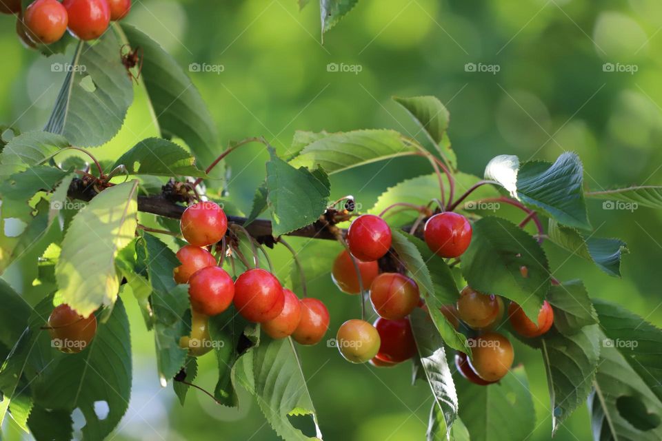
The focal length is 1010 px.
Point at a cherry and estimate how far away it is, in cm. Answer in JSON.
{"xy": [258, 295], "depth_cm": 34.8}
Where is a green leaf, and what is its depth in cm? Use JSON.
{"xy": [176, 100], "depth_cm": 47.2}
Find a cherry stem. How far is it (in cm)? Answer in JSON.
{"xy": [227, 153], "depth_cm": 39.6}
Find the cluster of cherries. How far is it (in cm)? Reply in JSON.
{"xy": [406, 299], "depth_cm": 38.5}
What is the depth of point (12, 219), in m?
0.329
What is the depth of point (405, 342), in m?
0.410
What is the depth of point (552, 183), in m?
0.351
